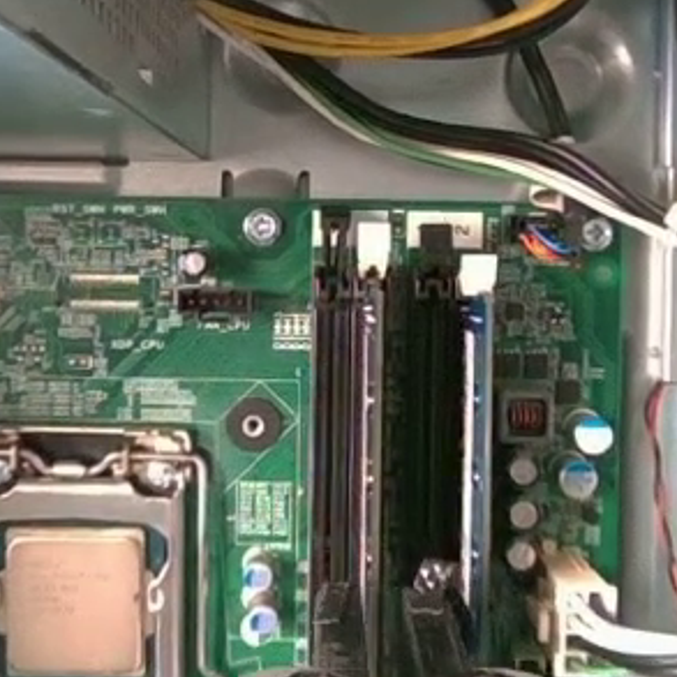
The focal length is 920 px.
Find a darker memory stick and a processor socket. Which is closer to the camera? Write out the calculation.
Darker memory stick: at (370, 398), depth ≈ 17.5 cm
Processor socket: at (79, 588), depth ≈ 19.5 cm
Depths: 17.5 < 19.5
Closer: darker memory stick
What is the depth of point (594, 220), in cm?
19.8
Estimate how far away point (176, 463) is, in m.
0.199
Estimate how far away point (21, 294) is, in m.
0.200
